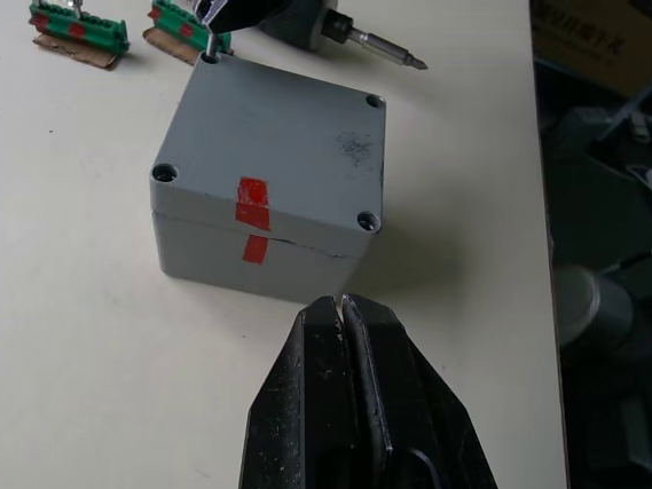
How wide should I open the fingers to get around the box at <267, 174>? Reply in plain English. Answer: Approximately 7.5 cm.
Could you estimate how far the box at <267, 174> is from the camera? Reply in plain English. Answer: The box at <267, 174> sits about 15.0 cm away.
